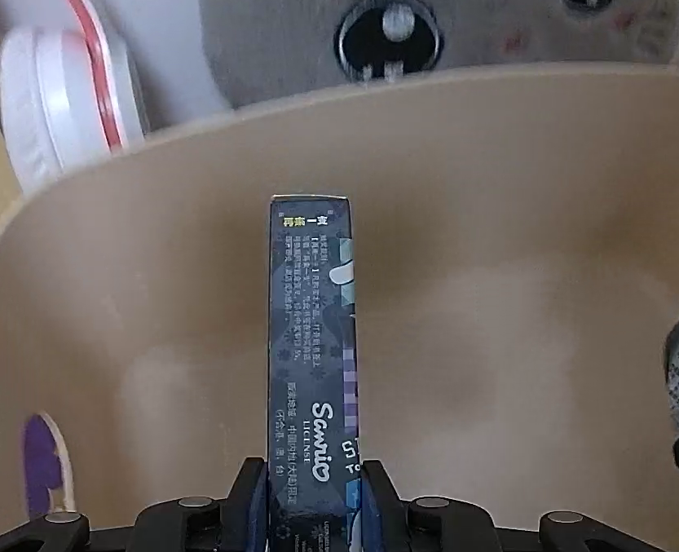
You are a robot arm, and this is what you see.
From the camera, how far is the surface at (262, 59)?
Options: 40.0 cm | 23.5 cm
23.5 cm
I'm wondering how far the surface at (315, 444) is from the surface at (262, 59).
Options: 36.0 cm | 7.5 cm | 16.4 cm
16.4 cm
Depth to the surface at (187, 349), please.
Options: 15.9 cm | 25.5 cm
25.5 cm
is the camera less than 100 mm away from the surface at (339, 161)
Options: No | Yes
No
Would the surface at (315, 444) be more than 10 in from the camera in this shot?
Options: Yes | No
No
